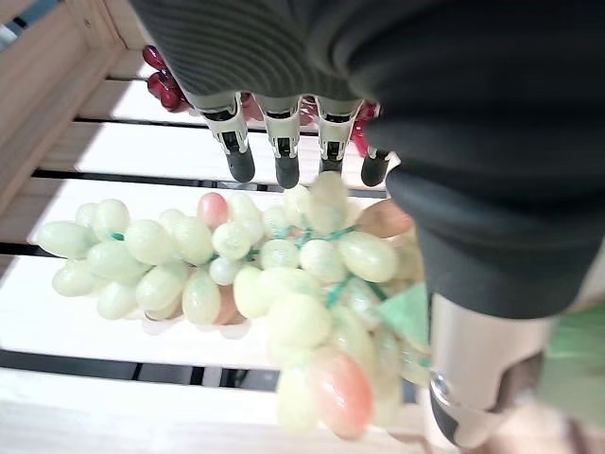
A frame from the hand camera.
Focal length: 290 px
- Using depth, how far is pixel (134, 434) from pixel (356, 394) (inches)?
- 4.7 in
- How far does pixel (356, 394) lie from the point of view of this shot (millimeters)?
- 108 mm
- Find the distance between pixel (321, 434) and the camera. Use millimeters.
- 148 mm
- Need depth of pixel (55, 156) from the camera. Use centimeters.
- 26.6 cm
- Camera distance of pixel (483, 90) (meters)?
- 0.043 m
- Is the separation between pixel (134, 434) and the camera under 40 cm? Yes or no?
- yes
